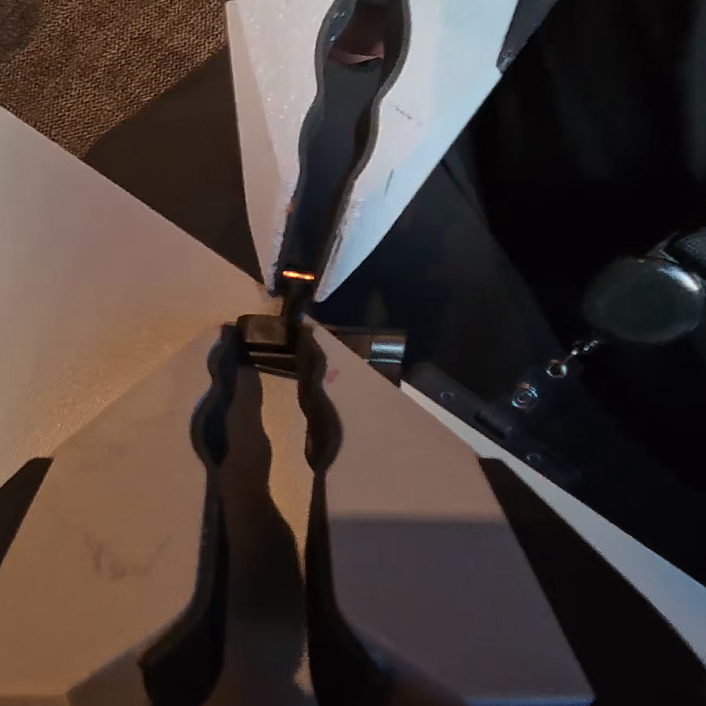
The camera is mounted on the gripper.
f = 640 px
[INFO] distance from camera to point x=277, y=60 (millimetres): 145
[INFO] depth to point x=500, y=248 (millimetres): 225
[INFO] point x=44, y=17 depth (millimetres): 1046
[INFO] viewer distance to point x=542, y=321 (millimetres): 224
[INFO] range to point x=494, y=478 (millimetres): 94
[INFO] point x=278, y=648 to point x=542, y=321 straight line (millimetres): 140
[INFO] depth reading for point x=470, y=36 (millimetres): 150
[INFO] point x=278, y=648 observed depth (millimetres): 134
